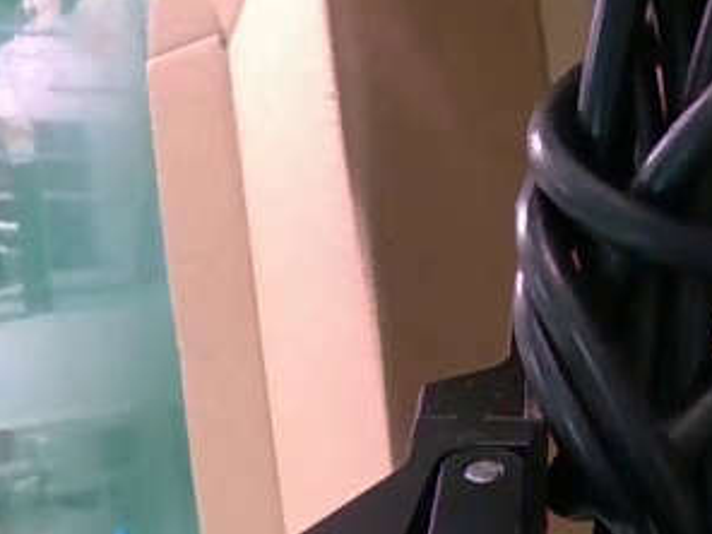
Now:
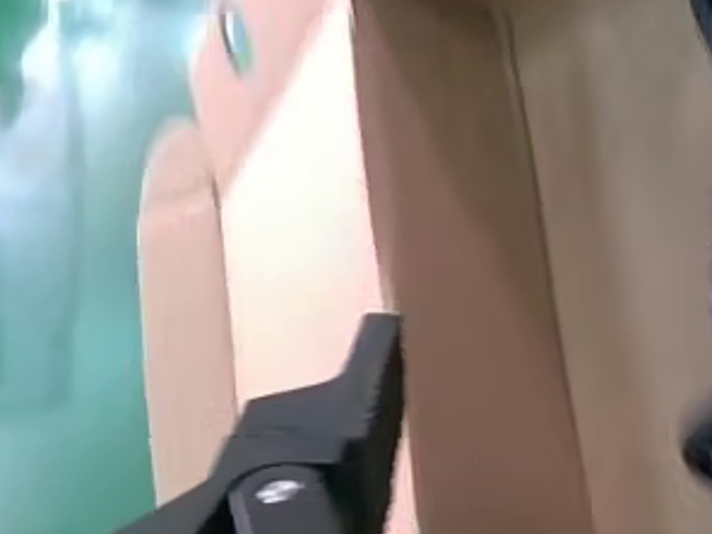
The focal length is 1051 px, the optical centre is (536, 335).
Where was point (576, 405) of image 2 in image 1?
hidden
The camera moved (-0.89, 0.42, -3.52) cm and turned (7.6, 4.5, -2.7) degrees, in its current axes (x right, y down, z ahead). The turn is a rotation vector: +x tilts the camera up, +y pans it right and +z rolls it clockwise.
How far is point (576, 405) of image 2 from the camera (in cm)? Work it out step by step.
Same point in image 1: hidden, so can't triangulate
Estimated depth ≈ 29.4 cm
